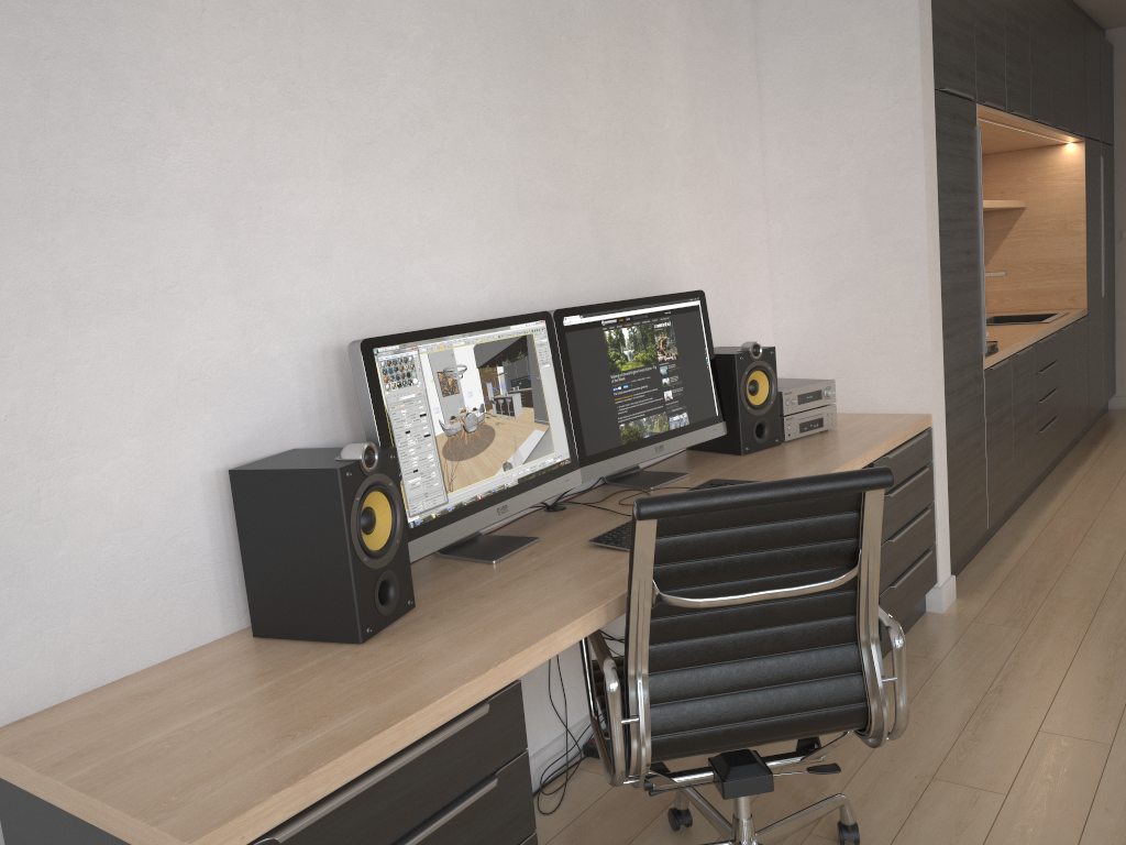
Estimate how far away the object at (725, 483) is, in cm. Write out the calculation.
Endpoints: (689, 489), (753, 481)
Real span ≈ 17.6 cm
Apparent span = √((753 − 689)² + (489 − 481)²) = 64 px
Focal length ≈ 980 px
Distance from the camera = focal length × real span ÷ apparent span = 980 × 17.6 ÷ 64 = 269.5 cm
